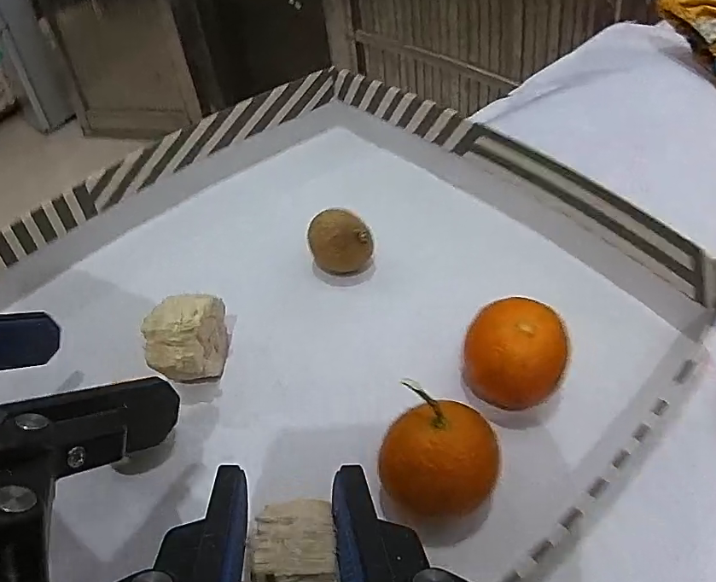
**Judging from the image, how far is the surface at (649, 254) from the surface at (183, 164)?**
20.9 centimetres.

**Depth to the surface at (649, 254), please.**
17.6 centimetres.

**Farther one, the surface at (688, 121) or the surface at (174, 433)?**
The surface at (688, 121).

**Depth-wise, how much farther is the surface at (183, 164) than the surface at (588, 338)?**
6.5 centimetres.

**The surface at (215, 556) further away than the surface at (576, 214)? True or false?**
False.

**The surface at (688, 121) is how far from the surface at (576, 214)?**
19.6 centimetres.

